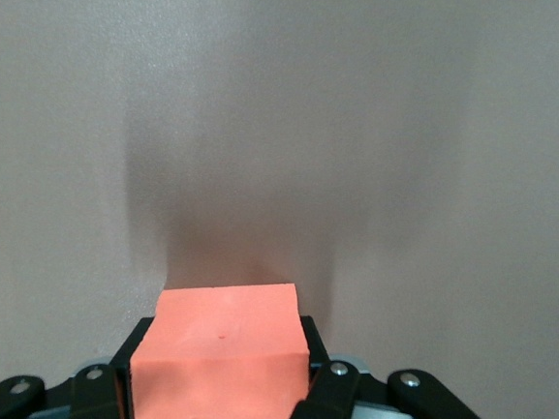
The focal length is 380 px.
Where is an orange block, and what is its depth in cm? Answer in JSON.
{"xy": [222, 354], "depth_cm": 12.0}
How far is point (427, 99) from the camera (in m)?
0.162
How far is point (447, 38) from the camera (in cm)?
15.8
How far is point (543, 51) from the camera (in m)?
0.160
